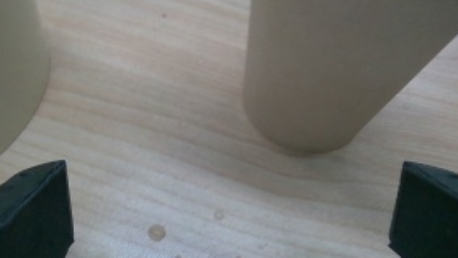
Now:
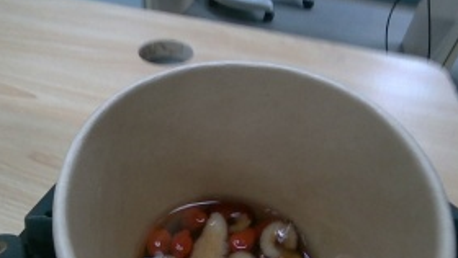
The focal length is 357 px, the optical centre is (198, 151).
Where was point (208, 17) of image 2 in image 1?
out of view
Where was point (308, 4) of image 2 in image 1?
out of view
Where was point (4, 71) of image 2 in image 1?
out of view
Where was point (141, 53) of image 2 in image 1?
out of view
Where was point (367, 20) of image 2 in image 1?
out of view
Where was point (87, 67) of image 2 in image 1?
out of view
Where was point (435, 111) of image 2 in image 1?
out of view
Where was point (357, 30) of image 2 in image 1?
out of view
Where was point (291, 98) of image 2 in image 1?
out of view
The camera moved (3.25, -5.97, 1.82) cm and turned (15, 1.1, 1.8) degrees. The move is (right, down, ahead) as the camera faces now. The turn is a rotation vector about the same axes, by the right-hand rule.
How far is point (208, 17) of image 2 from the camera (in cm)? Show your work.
Same point in image 1: out of view, so can't triangulate
Depth ≈ 184.8 cm
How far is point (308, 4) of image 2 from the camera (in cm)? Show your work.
Same point in image 1: out of view, so can't triangulate
Depth ≈ 207.2 cm
